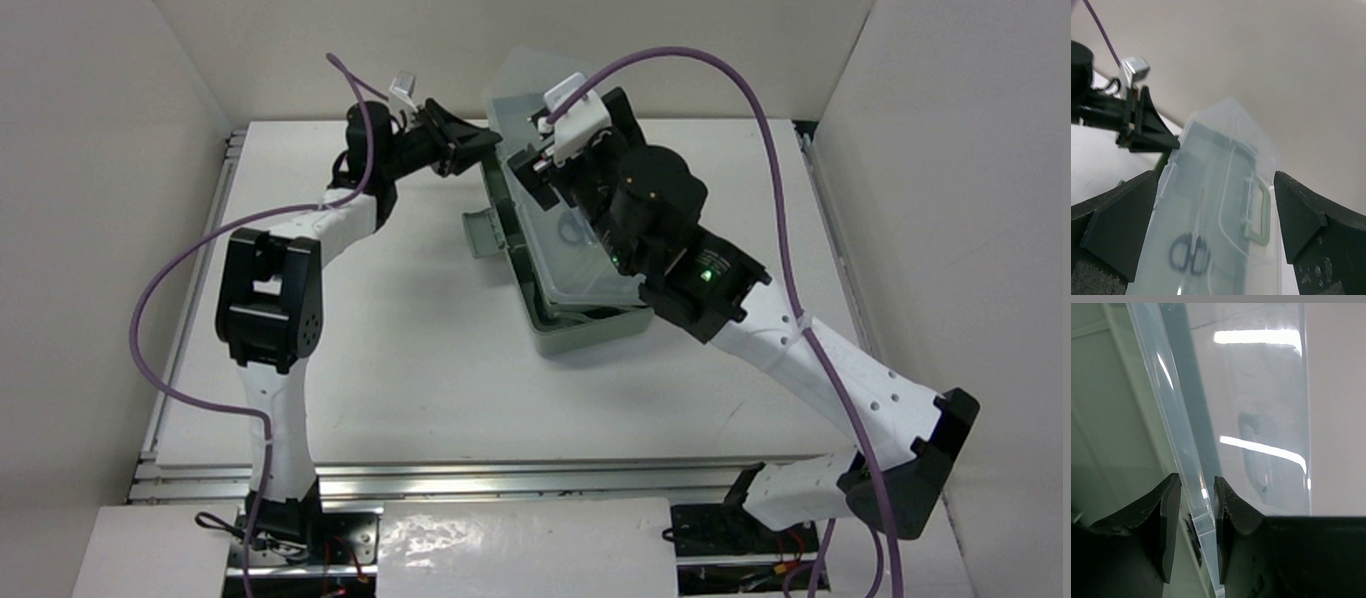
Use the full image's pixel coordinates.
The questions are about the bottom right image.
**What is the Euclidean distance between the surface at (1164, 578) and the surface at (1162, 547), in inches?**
0.7 inches

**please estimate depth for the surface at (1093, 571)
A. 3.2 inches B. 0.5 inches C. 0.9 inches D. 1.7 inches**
D

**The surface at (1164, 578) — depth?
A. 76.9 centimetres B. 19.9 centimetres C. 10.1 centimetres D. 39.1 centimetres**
C

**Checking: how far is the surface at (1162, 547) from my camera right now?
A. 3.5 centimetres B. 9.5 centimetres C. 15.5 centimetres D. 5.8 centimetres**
B

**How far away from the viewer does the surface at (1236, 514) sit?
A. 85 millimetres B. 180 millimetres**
A

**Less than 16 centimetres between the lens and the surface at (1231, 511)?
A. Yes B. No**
A

